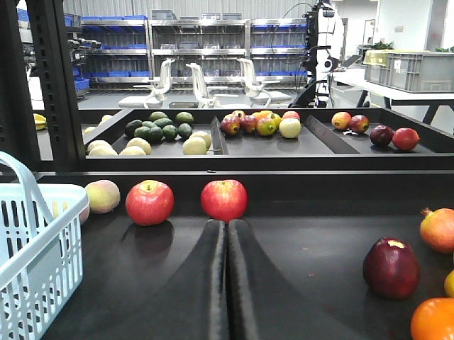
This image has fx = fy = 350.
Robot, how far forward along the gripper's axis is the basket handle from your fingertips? 10.1in.
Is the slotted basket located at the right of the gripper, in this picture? Nope.
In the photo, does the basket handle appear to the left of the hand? Yep.
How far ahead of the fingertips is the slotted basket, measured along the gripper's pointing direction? 10.3in.
